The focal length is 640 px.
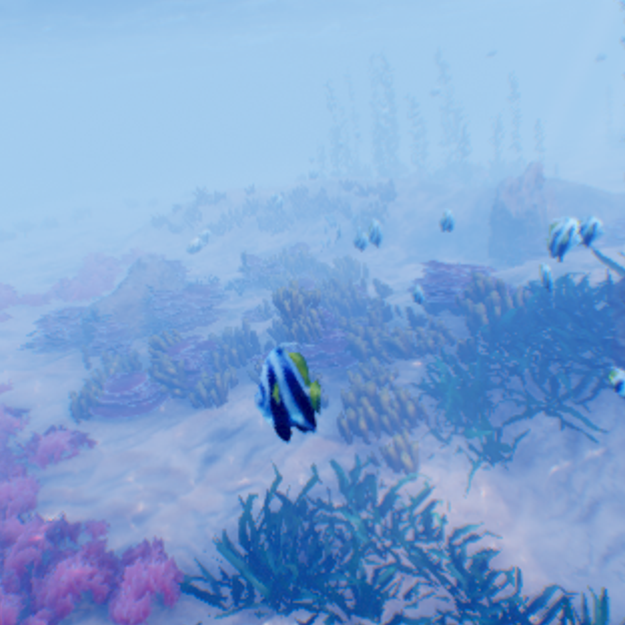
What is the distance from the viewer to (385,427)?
1098cm

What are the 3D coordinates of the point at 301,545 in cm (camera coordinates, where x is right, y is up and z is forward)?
(-19, -330, 889)

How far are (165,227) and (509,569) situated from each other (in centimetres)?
2730

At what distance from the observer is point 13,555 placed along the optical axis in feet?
27.6

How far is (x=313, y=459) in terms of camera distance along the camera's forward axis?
10.9 metres

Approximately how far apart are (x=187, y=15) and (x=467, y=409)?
42087 millimetres

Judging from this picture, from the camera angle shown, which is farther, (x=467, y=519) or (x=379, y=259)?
(x=379, y=259)

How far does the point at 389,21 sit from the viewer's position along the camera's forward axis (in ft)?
223

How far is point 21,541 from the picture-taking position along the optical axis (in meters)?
8.79

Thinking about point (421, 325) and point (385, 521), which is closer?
point (385, 521)

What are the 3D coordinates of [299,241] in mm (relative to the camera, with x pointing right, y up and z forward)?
(-677, 3001, 27890)

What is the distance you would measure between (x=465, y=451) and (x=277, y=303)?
501 centimetres

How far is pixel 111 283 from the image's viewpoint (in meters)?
24.6

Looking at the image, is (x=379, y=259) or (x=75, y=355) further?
(x=379, y=259)

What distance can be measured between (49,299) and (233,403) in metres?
12.7

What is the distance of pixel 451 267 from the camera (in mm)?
13764

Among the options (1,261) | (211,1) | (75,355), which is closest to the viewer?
(75,355)

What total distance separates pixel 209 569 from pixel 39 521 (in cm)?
270

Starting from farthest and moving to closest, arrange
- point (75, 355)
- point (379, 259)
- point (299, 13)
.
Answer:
point (299, 13) > point (379, 259) > point (75, 355)

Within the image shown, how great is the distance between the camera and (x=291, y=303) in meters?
13.0

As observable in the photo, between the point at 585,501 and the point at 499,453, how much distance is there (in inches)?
50.6

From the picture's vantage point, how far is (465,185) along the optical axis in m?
36.2

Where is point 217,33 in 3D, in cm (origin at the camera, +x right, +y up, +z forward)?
(-855, 2426, 5653)
